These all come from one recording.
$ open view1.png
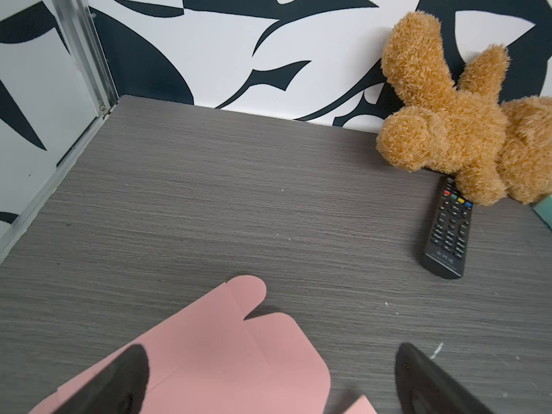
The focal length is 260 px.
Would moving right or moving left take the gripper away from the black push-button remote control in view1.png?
Left.
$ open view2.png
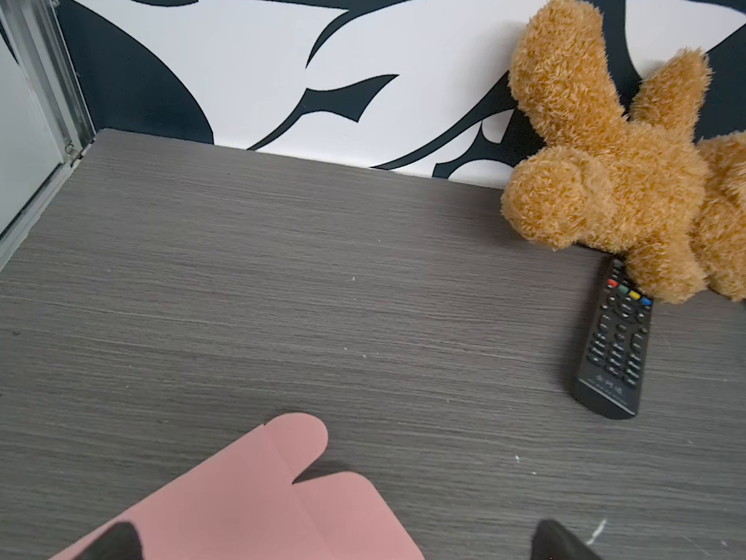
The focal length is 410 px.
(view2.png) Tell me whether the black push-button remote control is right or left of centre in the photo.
Right.
